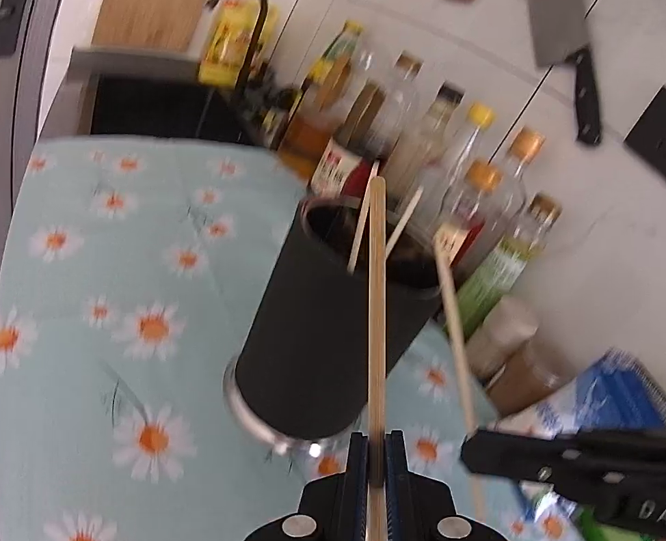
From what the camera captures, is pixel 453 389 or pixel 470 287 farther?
pixel 470 287

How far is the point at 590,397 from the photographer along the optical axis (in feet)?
1.135

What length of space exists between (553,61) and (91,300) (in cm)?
56.1

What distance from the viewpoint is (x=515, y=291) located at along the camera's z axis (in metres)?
0.482

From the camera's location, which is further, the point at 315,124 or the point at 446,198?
the point at 315,124

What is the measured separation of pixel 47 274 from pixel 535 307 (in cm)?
52.7

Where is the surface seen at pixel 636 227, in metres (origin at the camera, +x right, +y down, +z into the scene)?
(0.312, -0.058, 0.359)

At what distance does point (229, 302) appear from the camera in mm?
405

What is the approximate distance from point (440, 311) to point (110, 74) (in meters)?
0.916

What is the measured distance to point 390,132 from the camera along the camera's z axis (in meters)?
0.573

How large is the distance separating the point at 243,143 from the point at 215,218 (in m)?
0.349

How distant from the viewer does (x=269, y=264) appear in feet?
1.564

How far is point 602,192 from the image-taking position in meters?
0.392

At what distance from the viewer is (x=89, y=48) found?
80.7 cm

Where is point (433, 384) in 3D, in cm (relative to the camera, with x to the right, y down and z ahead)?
(10.5, 11.9, 42.2)

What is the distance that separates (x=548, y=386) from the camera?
375 mm
